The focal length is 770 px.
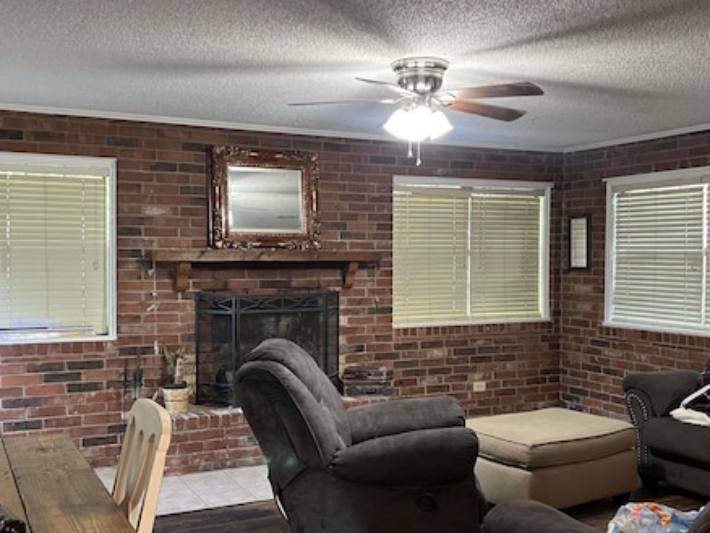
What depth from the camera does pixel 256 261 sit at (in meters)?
5.26

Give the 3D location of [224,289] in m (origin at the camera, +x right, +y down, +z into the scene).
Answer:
(-0.89, 0.16, 5.26)

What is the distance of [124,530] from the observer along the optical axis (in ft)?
5.64

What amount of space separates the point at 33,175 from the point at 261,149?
1487mm

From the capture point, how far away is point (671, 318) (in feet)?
18.9

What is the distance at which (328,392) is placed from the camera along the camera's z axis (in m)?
3.65

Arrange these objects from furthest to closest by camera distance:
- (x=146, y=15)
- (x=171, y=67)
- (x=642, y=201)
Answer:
(x=642, y=201)
(x=171, y=67)
(x=146, y=15)

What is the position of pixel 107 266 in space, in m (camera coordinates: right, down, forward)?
(-1.59, 0.00, 4.97)

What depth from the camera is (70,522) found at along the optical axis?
1.77 m

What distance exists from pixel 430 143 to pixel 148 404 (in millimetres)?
4247

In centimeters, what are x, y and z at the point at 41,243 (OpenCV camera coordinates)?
(-195, -14, 481)

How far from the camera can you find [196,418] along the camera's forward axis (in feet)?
16.2

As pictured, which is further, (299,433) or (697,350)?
(697,350)

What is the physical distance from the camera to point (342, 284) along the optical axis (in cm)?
570

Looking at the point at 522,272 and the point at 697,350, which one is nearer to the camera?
the point at 697,350

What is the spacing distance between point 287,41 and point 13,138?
2286 mm

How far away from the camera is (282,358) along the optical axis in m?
3.33

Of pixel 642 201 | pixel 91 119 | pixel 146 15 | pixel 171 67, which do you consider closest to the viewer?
pixel 146 15

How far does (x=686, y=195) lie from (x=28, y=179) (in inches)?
178

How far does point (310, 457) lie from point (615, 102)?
285cm

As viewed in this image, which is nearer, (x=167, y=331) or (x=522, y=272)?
(x=167, y=331)

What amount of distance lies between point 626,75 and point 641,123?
1.62 m

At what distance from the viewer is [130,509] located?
215 centimetres
